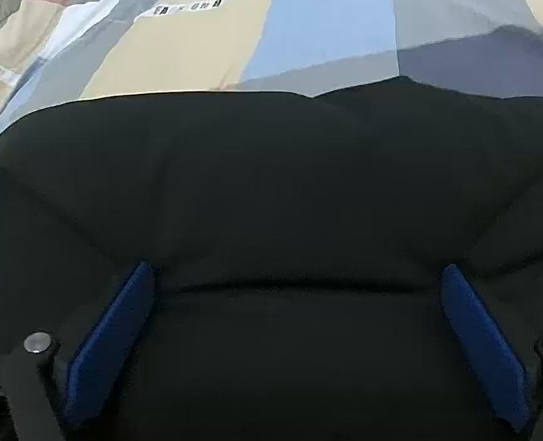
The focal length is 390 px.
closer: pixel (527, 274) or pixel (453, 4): Pixel (527, 274)
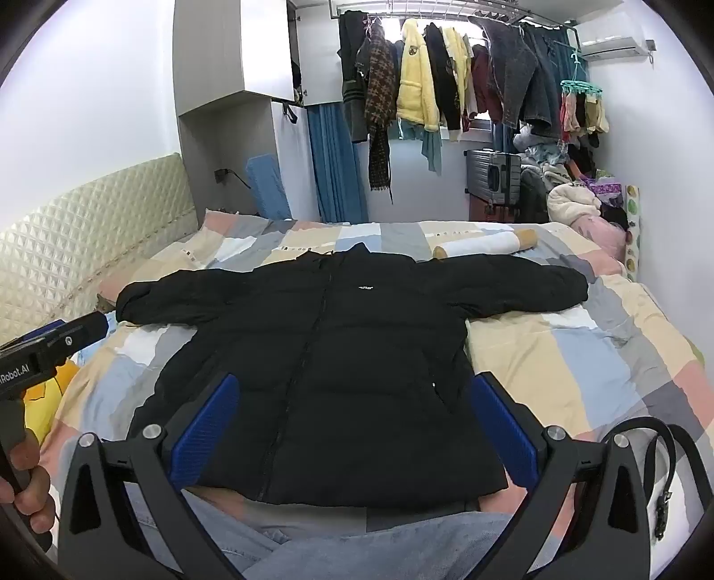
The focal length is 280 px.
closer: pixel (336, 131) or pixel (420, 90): Pixel (420, 90)
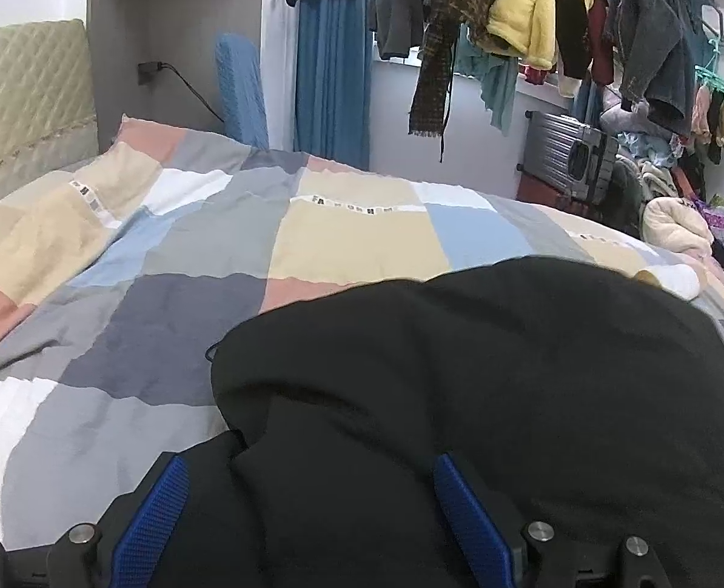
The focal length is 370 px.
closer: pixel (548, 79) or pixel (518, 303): Pixel (518, 303)
